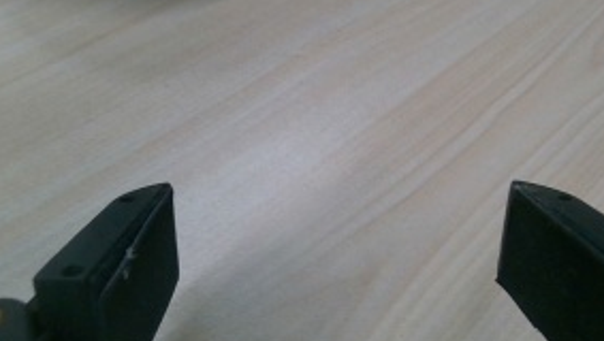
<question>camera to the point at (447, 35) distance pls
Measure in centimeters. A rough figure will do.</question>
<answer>It's 19 centimeters away.</answer>
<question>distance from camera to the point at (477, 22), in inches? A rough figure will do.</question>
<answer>8 inches or so.</answer>
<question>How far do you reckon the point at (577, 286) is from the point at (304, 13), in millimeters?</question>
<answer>It comes to 141 millimeters.</answer>
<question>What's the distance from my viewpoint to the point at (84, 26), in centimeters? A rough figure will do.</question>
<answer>16 centimeters or so.</answer>
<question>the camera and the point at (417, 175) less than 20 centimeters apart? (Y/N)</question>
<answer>Y</answer>
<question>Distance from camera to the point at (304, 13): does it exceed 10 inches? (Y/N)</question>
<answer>N</answer>
